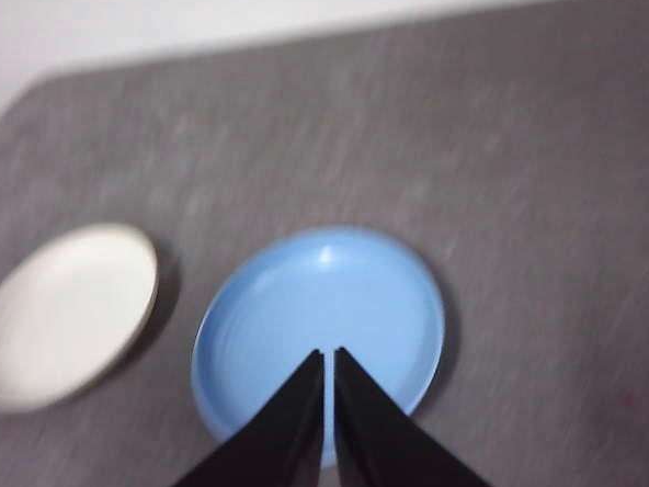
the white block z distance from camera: no white block in view
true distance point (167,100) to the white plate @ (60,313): 360 mm
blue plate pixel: (318,313)
